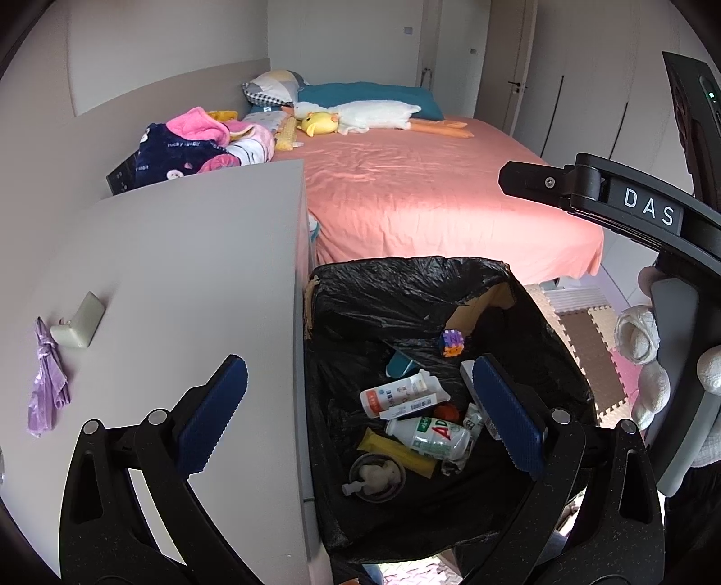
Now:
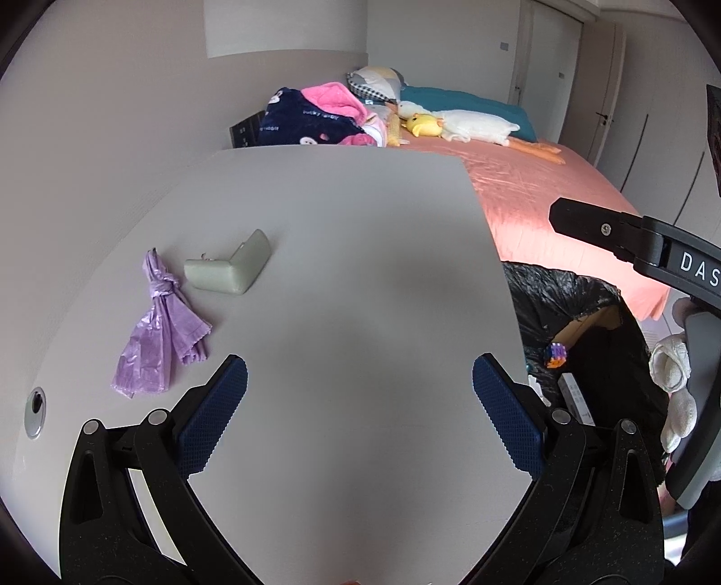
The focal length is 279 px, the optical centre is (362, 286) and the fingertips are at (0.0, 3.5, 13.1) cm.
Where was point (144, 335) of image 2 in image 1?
[39, 389]
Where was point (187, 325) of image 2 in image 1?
[56, 378]
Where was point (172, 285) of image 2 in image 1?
[50, 347]
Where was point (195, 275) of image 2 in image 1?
[58, 338]
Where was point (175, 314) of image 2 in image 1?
[51, 370]
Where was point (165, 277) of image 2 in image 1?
[45, 341]
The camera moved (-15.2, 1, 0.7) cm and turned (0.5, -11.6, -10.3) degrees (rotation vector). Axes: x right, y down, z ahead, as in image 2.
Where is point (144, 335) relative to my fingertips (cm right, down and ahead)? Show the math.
In image 1: (39, 389)
Lens distortion: too large to triangulate
Depth by eye ≈ 17.8 cm
Right of the camera ≈ -18.3 cm
Down from the camera ≈ 4.1 cm
From the fingertips = (right, down, depth) - fingertips = (-18.3, 4.1, 17.8) - (0.0, 3.5, 13.1) = (-18.3, 0.6, 4.7) cm
Would the fingertips close on that exact spot? no
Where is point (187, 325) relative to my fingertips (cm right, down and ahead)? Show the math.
In image 1: (56, 378)
Lens distortion: too large to triangulate
Depth by eye ≈ 18.5 cm
Right of the camera ≈ -13.7 cm
Down from the camera ≈ 3.1 cm
From the fingertips = (right, down, depth) - fingertips = (-13.7, 3.1, 18.5) - (0.0, 3.5, 13.1) = (-13.7, -0.4, 5.4) cm
Would the fingertips close on that exact spot? no
